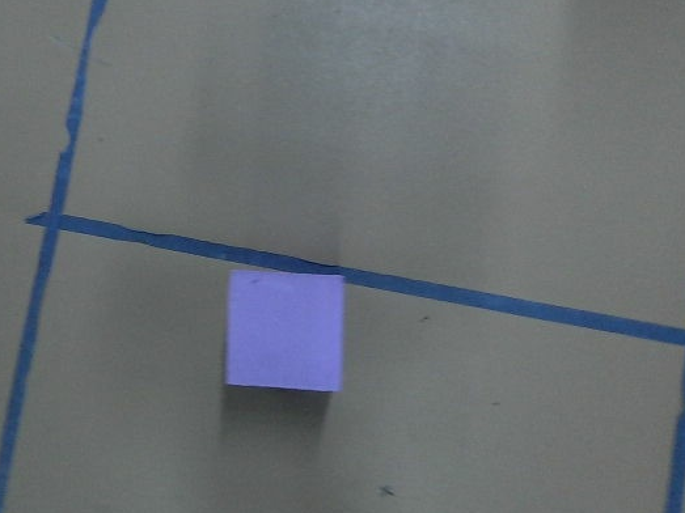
Would the purple block at column 284, row 314 go between two walls 10 cm apart?
=> yes
